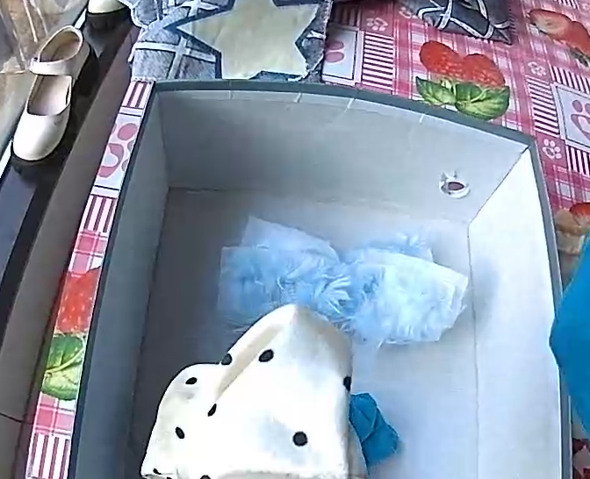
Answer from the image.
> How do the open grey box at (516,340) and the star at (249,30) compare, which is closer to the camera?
The open grey box is closer.
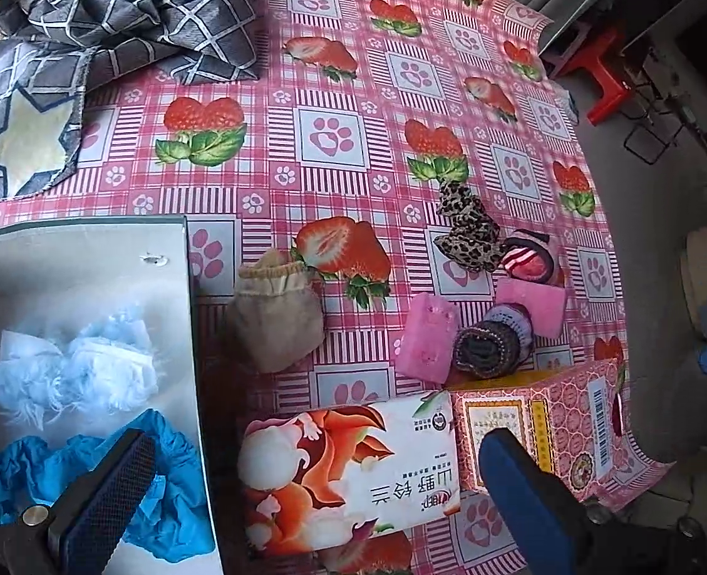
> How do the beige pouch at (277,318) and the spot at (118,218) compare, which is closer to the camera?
The spot at (118,218) is closer.
